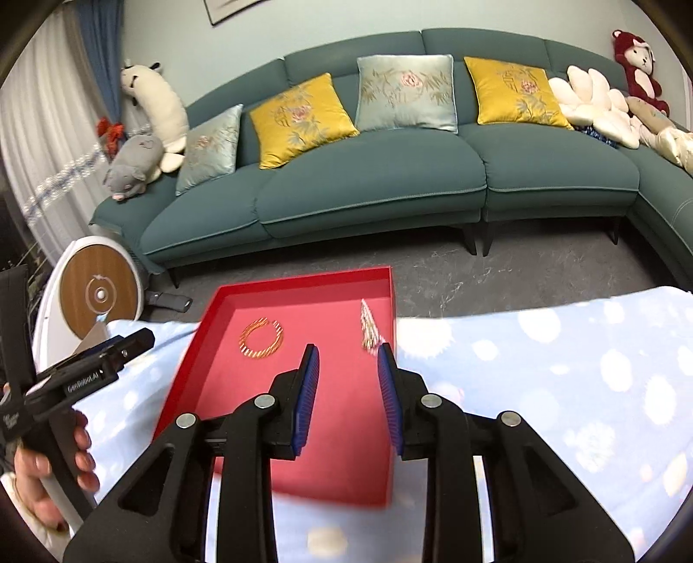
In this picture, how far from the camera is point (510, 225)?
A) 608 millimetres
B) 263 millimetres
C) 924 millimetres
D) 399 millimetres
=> C)
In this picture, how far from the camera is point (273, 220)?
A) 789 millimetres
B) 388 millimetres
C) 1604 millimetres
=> A)
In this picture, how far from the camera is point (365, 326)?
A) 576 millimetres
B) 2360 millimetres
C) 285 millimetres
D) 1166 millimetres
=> C)
